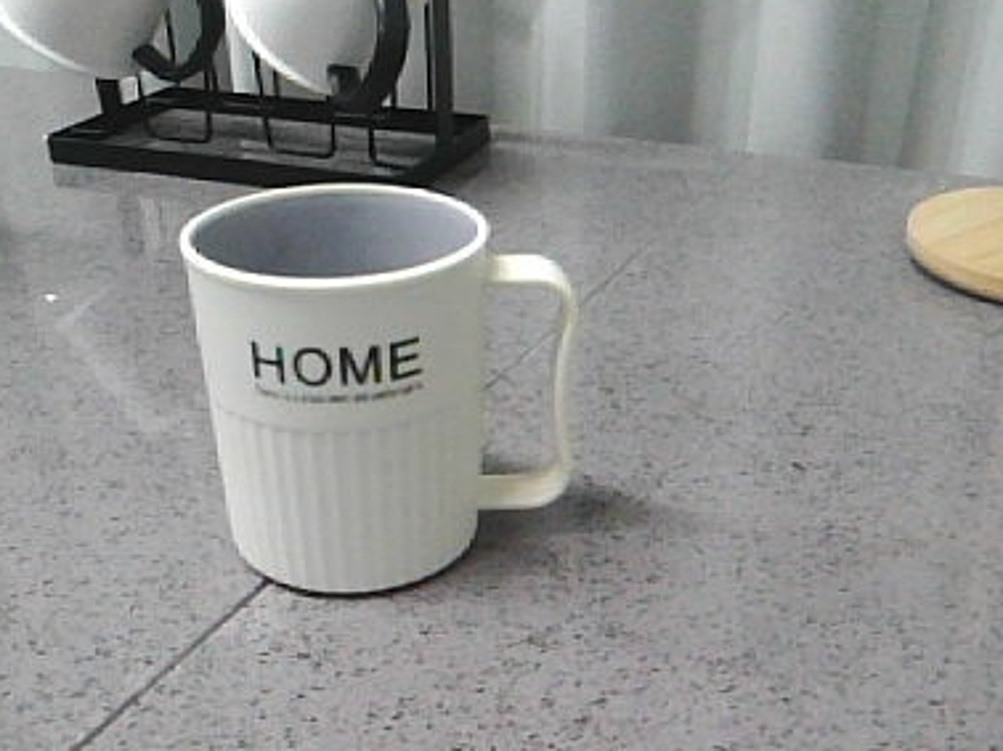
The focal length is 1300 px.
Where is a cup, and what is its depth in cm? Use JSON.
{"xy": [338, 290], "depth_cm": 32.2}
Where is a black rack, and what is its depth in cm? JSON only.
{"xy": [187, 131], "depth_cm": 77.1}
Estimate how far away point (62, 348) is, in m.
0.53
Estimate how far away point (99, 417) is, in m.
0.47
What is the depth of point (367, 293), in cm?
32.3
